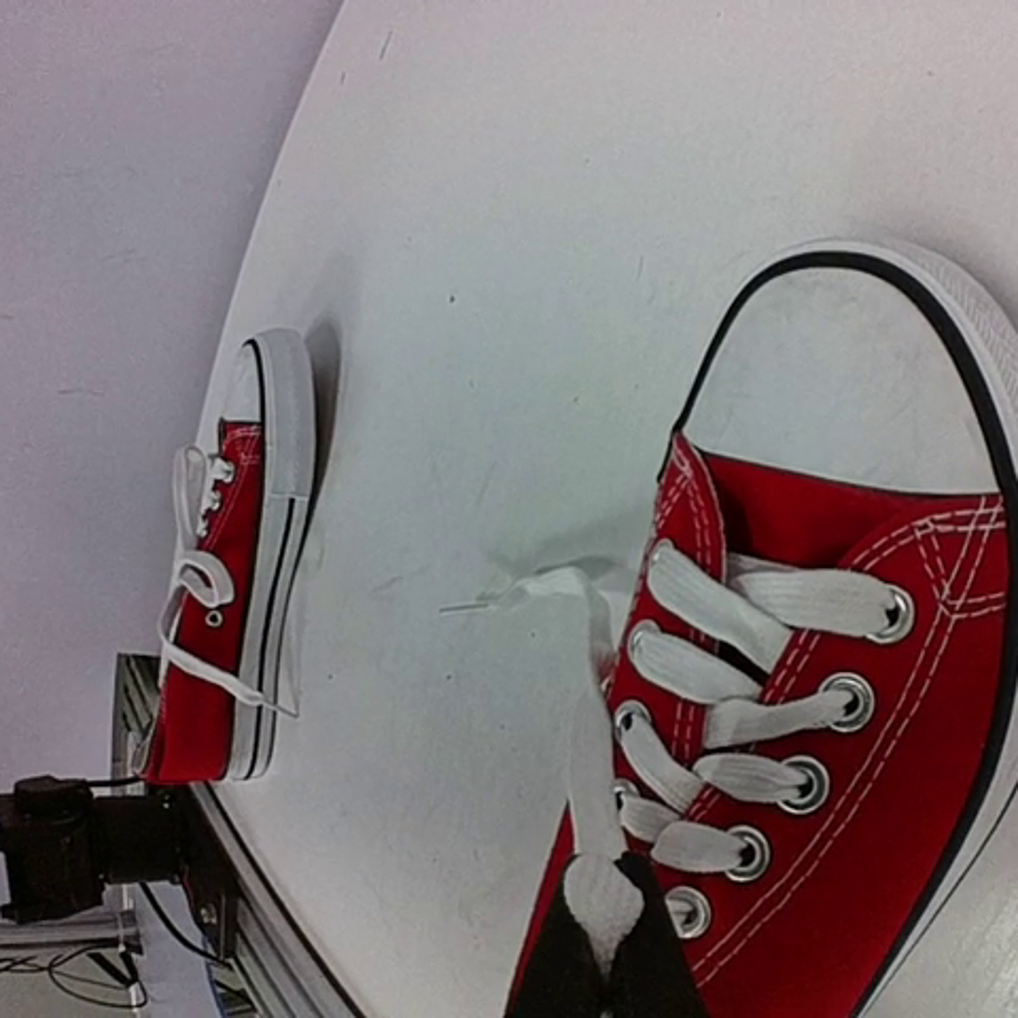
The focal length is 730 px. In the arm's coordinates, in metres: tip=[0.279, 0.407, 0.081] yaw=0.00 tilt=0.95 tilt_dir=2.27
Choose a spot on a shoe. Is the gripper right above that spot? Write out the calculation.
Shoe: pixel (830, 688)
Spot straight below the gripper: (740, 835)
Error right in the image: about 0.014 m
Error up in the image: about 0.025 m
Image right, in the arm's axes = (cos(yaw), sin(yaw)) = (cos(0.00), sin(0.00)) = (1.000, 0.000)
Image up, in the arm's axes = (-sin(yaw), cos(yaw)) = (0.000, 1.000)
Move = error right * image right + error up * image up = 0.014 * (1.000, 0.000) + 0.025 * (0.000, 1.000) = (0.014, 0.025) m
Target = tip + move = (0.279, 0.407) + (0.014, 0.025) = (0.293, 0.432) m
Distance to move = sqrt(0.014^2 + 0.025^2) = 0.029 m
Lined up (within 0.02 m)? 0.029 >= 0.02, so no
